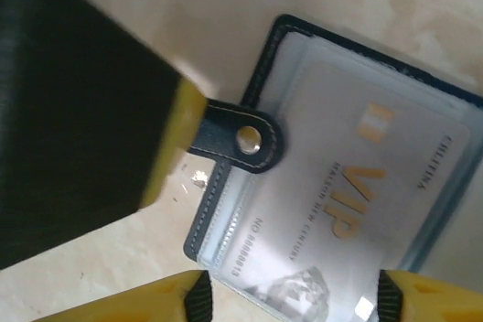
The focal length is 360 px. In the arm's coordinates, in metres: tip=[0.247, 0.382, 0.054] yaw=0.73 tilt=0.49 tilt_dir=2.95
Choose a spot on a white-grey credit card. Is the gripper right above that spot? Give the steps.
White-grey credit card: pixel (366, 177)
Spot straight below the gripper: (328, 242)
Gap right in the picture ≈ 0.014 m
Gap up in the picture ≈ 0.025 m
Picture right, in the arm's axes = (cos(yaw), sin(yaw)) = (cos(0.73), sin(0.73)) = (0.745, 0.667)
Picture up, in the arm's axes = (-sin(yaw), cos(yaw)) = (-0.667, 0.745)
Move = gap right * picture right + gap up * picture up = 0.014 * (0.745, 0.667) + 0.025 * (-0.667, 0.745) = (-0.006, 0.028) m
New position = tip + move = (0.247, 0.382) + (-0.006, 0.028) = (0.241, 0.410) m
Distance to move = sqrt((-0.006)^2 + 0.028^2) = 0.029 m
Lined up (within 0.02 m)? 0.029 >= 0.02, so no
